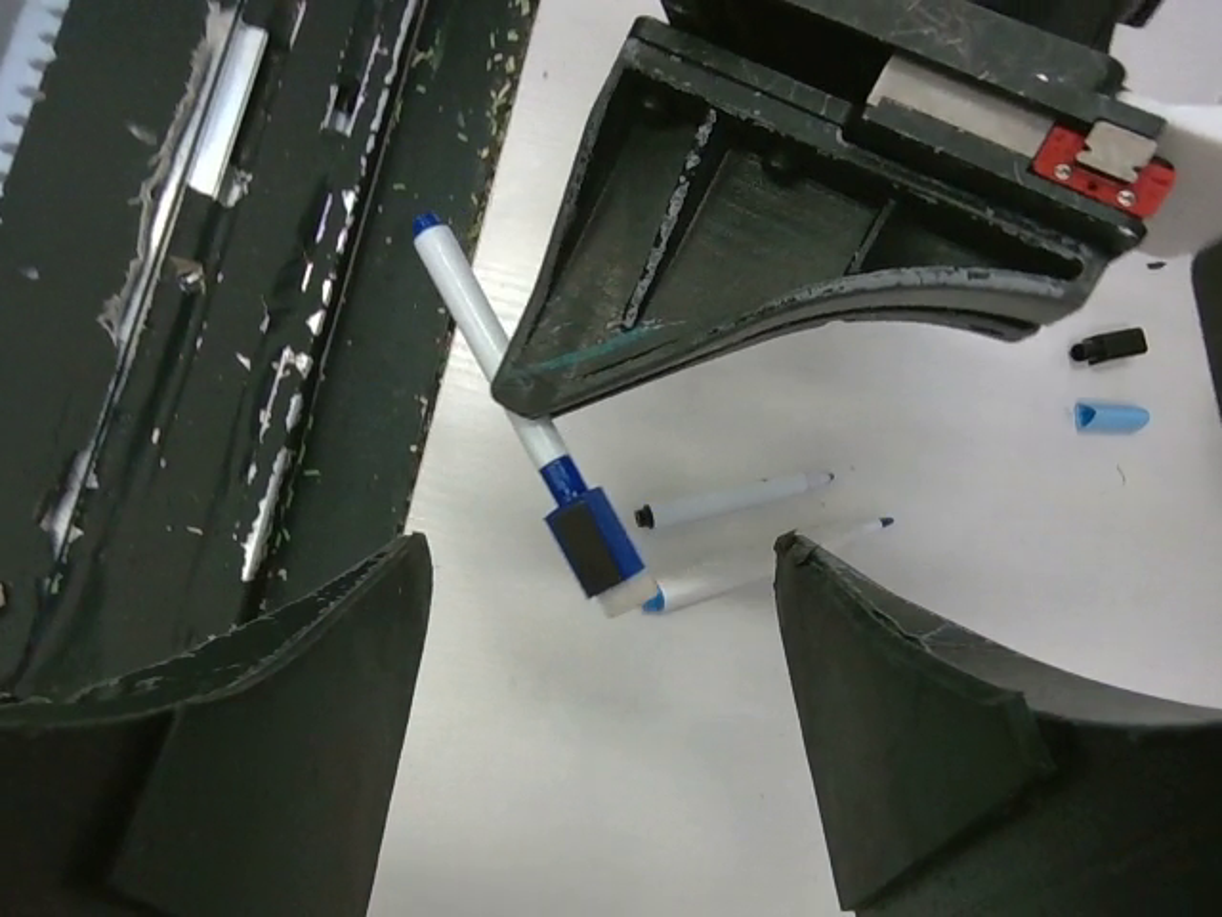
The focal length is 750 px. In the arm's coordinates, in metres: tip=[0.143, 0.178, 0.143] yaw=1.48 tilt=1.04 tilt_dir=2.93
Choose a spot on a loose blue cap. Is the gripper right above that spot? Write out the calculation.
Loose blue cap: at (1110, 415)
Where the gripper would land: (581, 547)
Error right in the image ~ 0.258 m
Error up in the image ~ 0.063 m
Image right, in the arm's axes = (cos(yaw), sin(yaw)) = (cos(1.48), sin(1.48)) = (0.091, 0.996)
Image up, in the arm's axes = (-sin(yaw), cos(yaw)) = (-0.996, 0.091)
Move = error right * image right + error up * image up = 0.258 * (0.091, 0.996) + 0.063 * (-0.996, 0.091) = (-0.039, 0.263) m
Target = tip + move = (0.143, 0.178) + (-0.039, 0.263) = (0.104, 0.441) m
Distance to move = sqrt((-0.039)**2 + 0.263**2) = 0.266 m
Lined up (within 0.02 m)? 0.266 >= 0.02, so no
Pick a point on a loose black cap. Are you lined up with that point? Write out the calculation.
Loose black cap: at (1108, 342)
Where the gripper would land: (581, 547)
Error right in the image ~ 0.259 m
Error up in the image ~ 0.096 m
Image right, in the arm's axes = (cos(yaw), sin(yaw)) = (cos(1.48), sin(1.48)) = (0.091, 0.996)
Image up, in the arm's axes = (-sin(yaw), cos(yaw)) = (-0.996, 0.091)
Move = error right * image right + error up * image up = 0.259 * (0.091, 0.996) + 0.096 * (-0.996, 0.091) = (-0.072, 0.267) m
Target = tip + move = (0.143, 0.178) + (-0.072, 0.267) = (0.071, 0.445) m
Distance to move = sqrt((-0.072)**2 + 0.267**2) = 0.277 m
Lined up (within 0.02 m)? 0.277 >= 0.02, so no
